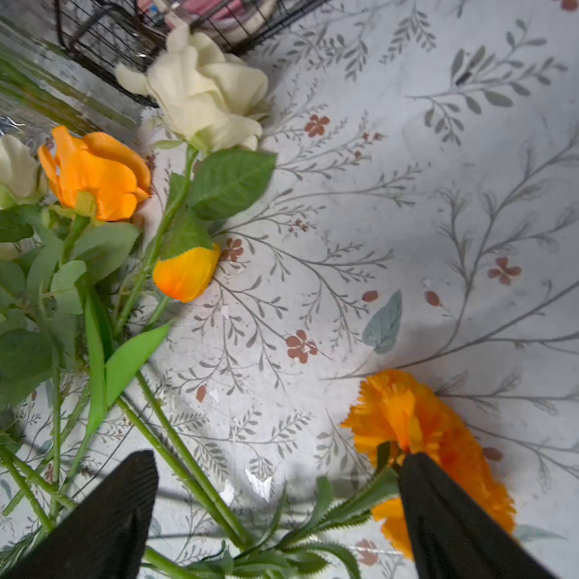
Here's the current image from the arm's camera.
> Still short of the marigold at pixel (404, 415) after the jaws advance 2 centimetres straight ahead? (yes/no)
yes
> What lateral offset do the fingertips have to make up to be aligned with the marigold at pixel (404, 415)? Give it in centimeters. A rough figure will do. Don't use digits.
five centimetres to the right
